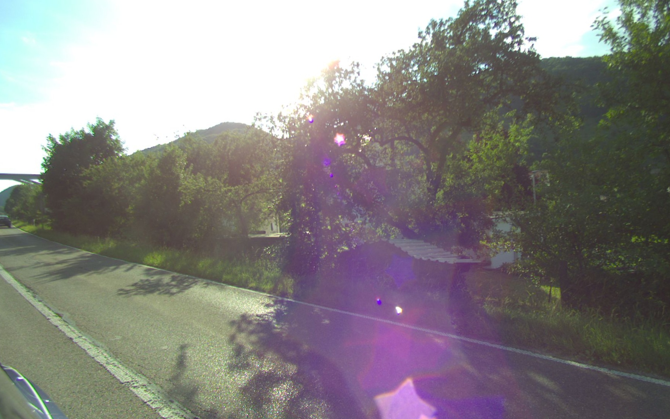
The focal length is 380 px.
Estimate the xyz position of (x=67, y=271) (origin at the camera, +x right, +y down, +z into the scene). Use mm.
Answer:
(-7071, 1596, 10250)

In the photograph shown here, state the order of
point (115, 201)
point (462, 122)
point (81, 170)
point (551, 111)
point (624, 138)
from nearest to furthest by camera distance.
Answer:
point (624, 138) < point (551, 111) < point (462, 122) < point (115, 201) < point (81, 170)

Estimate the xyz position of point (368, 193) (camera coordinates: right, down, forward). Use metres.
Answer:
(0.77, -0.35, 8.80)

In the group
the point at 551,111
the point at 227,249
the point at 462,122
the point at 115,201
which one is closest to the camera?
the point at 551,111

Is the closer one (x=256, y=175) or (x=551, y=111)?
(x=551, y=111)

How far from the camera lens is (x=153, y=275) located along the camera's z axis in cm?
931

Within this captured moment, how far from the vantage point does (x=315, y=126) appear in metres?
9.58

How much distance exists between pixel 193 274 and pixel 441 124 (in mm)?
7663

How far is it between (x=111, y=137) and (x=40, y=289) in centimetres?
2721

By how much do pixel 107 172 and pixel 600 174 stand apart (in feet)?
86.9

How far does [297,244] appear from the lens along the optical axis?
10214 mm

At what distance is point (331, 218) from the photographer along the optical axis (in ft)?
37.6

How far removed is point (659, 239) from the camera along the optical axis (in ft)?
16.3

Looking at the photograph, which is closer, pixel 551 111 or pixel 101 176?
pixel 551 111

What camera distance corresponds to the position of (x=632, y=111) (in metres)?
5.55

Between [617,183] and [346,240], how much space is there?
546 cm

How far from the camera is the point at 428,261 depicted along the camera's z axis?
8.34m

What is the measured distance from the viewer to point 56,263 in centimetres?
1217

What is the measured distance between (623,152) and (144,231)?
55.7 feet

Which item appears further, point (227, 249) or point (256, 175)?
point (256, 175)

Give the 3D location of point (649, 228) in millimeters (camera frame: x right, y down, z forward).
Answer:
(4316, 248, 5165)

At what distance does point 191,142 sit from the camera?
2406 centimetres

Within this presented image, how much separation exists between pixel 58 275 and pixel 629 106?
39.6 feet
